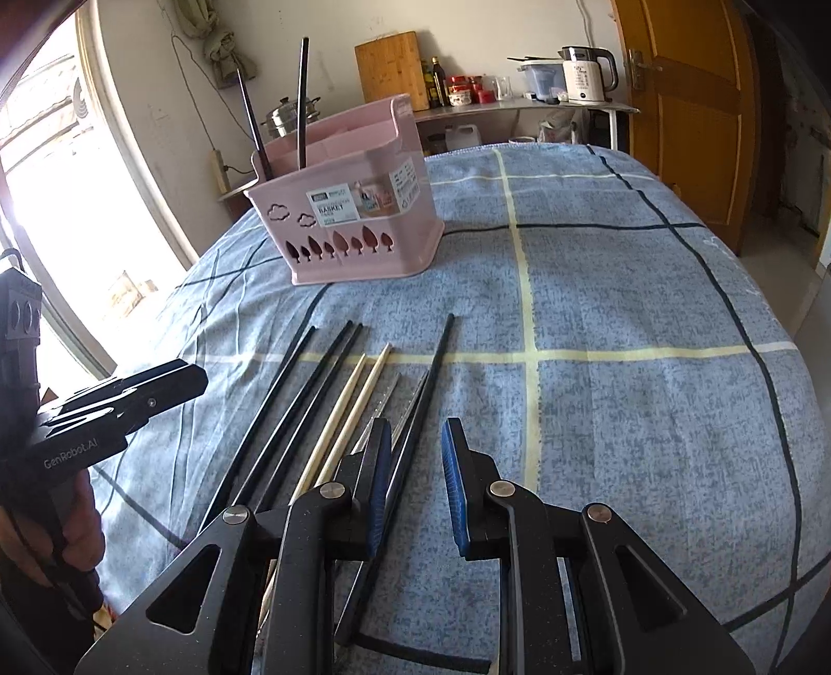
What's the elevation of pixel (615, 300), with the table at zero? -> 0.000 m.
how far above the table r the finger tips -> 0.023 m.
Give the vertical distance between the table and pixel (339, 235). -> 0.039 m.
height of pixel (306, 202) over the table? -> 0.075 m.
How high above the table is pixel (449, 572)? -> 0.000 m.
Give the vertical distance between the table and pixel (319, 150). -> 0.107 m.
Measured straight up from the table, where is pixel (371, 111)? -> 0.125 m.
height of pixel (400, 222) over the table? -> 0.042 m.
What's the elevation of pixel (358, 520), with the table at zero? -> 0.065 m.
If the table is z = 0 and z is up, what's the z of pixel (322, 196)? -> 0.077 m.
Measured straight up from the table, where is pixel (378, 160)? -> 0.094 m.
